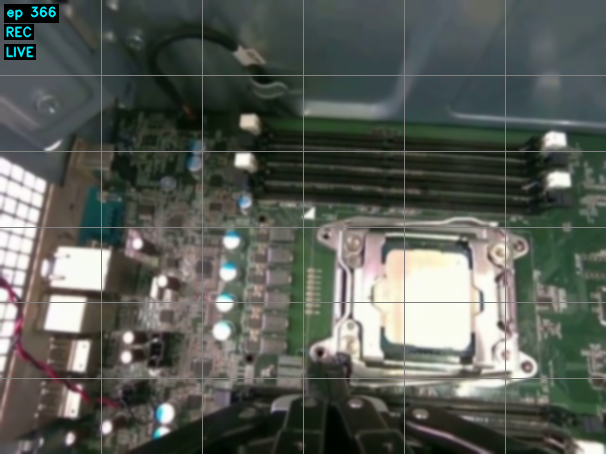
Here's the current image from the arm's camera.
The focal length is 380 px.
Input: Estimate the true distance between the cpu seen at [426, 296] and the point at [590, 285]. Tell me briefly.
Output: Around 84 mm, point to point.
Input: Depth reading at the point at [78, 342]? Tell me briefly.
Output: Depth: 160 mm.
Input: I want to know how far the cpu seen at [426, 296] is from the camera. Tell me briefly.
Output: Close to 171 mm.
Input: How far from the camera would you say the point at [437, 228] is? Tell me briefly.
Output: I'd say 183 mm.
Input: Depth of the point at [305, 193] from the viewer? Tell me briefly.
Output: Somewhere near 189 mm.
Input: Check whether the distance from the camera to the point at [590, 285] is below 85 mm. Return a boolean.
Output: False
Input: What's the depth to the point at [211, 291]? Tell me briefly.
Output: Its depth is about 180 mm.
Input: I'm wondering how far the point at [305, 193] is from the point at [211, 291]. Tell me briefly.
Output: About 66 mm, straight-line.
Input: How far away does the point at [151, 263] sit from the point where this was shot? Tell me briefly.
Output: The point at [151, 263] sits about 183 mm away.
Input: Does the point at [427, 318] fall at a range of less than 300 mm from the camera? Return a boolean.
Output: True
